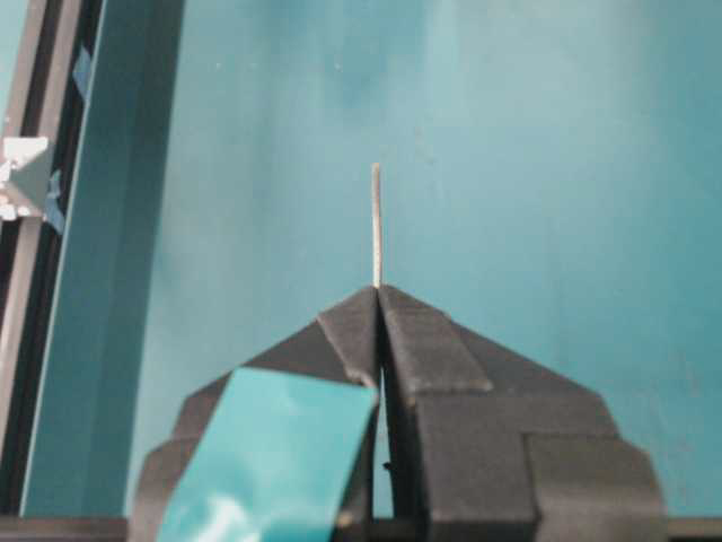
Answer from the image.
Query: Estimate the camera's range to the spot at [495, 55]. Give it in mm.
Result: 312
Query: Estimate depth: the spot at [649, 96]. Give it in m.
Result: 0.309
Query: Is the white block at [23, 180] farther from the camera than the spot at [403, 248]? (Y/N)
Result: N
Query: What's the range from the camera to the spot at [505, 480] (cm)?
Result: 7.0
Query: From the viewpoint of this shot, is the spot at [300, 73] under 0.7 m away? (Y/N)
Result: Y
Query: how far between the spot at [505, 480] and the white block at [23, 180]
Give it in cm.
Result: 20.2
